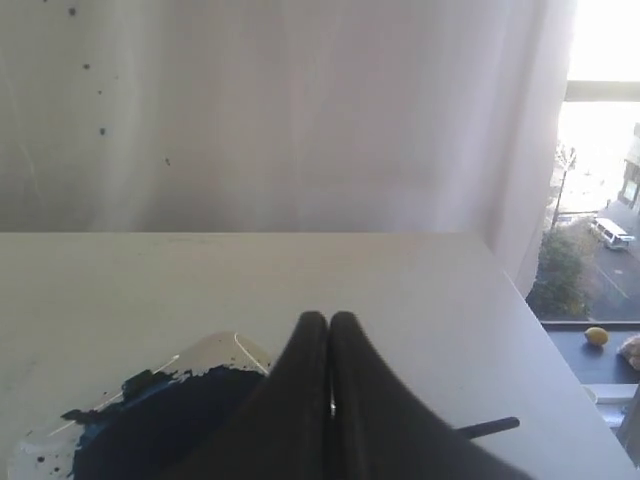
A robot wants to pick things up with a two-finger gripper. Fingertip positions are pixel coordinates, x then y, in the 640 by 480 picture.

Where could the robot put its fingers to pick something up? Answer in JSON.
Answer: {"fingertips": [[463, 454], [518, 443]]}

